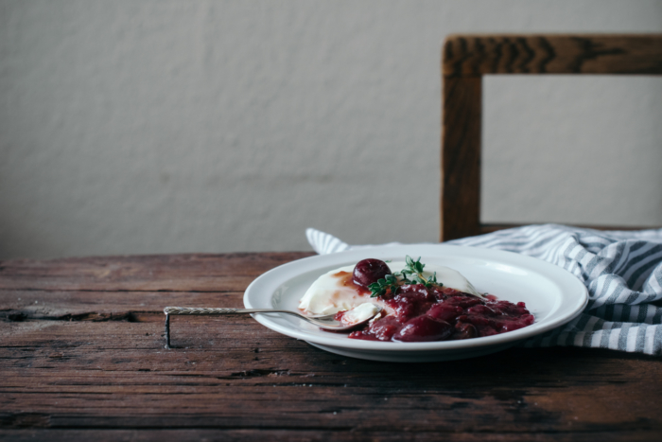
Report the point-to-point distance between the surface at column 639, row 316 and the thyme sprig at column 404, row 278. No need to be exact. Reply in plain English.
The actual distance between the surface at column 639, row 316 and the thyme sprig at column 404, row 278 is close to 167 mm.

At what distance from the camera does the thyme sprig appear? No need to be exact. Reply in plain English.
Relative to the camera, the thyme sprig sits at a depth of 554 mm.

Is the camera more than 220 mm away from the silver spoon? Answer yes or no.
yes

Tell me if the whole cherry at column 370, row 272 is nearer to the camera than 800 mm. Answer yes or no.
yes

Looking at this photo, what's the depth of the surface at column 534, row 348? No need to be exact. Reply in plain English.
The surface at column 534, row 348 appears at a camera distance of 506 mm.

